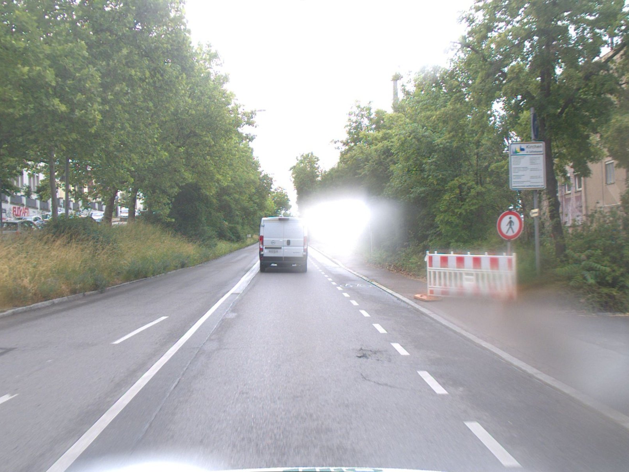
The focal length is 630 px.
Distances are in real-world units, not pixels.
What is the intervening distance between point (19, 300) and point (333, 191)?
153ft

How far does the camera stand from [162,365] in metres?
7.42

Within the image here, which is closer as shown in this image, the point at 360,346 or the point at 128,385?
the point at 128,385

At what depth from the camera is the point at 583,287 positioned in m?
13.2

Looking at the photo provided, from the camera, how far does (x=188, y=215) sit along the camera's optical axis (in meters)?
47.6

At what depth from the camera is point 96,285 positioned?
17.7 metres

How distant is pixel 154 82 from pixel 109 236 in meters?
5.89

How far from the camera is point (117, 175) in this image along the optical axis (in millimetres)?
26416

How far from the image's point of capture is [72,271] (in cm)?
1644

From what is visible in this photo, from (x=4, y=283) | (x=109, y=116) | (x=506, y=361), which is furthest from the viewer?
(x=109, y=116)

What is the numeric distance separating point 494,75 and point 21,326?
10907mm

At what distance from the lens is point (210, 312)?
40.8 feet

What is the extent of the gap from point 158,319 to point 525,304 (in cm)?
740

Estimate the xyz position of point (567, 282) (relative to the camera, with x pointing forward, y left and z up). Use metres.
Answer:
(13.43, -5.30, -0.93)

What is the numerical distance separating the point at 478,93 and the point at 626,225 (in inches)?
172

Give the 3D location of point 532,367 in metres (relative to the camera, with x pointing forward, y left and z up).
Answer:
(7.33, -2.49, -1.43)

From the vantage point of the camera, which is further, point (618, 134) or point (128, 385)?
point (618, 134)

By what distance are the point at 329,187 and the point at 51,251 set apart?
1851 inches

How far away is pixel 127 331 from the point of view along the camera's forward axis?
10144mm

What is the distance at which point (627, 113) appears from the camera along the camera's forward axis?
40.6 feet

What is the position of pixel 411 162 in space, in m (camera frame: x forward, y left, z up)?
(24.33, -3.70, 2.69)

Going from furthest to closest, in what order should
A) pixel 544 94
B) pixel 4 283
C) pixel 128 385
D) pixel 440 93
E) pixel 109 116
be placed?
pixel 440 93, pixel 109 116, pixel 544 94, pixel 4 283, pixel 128 385

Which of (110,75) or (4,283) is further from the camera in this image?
(110,75)
